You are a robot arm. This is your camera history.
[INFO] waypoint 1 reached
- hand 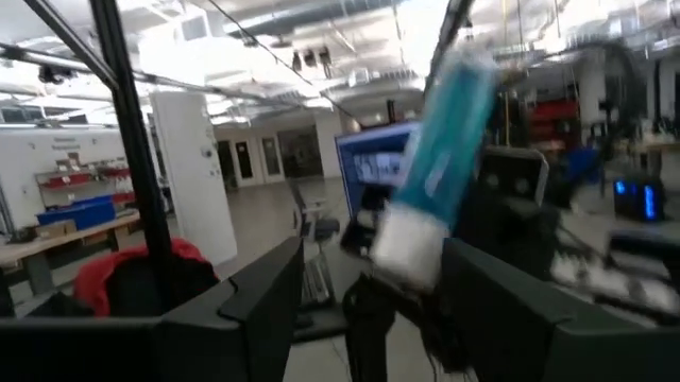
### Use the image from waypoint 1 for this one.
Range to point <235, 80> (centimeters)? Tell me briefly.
The depth is 486 cm.

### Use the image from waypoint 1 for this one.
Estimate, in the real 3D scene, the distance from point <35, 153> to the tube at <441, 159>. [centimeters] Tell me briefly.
601 cm

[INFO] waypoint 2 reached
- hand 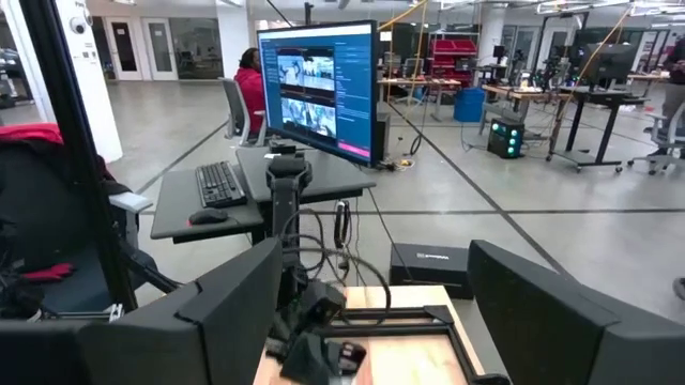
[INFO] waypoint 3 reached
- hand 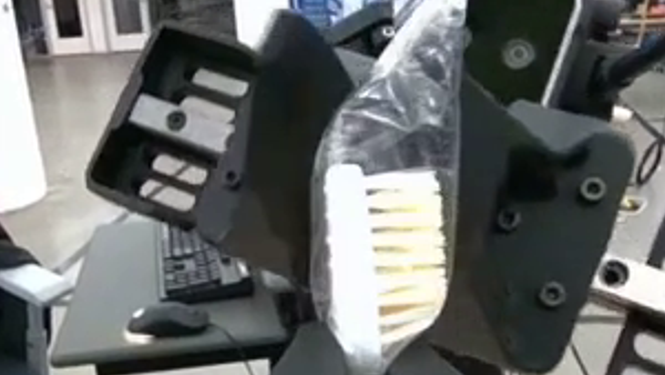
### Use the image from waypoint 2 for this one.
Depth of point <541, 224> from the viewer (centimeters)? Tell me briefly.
Depth: 318 cm.

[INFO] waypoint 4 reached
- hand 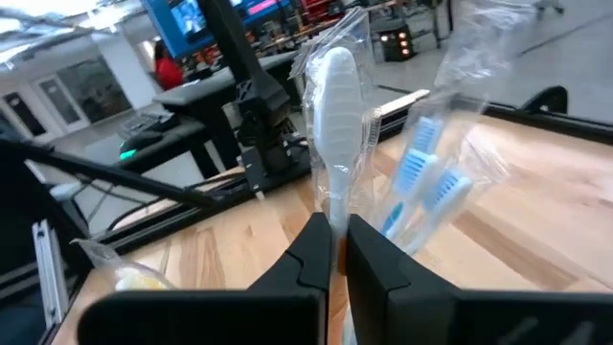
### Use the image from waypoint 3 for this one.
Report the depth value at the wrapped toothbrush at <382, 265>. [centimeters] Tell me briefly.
Depth: 10 cm.

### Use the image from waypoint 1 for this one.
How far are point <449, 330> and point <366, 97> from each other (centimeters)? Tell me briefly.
Estimated: 566 cm.

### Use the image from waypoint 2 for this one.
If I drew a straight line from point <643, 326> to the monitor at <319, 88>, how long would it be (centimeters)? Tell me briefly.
They're about 120 cm apart.

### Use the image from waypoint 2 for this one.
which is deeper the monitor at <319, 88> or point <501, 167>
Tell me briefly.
It's point <501, 167>.

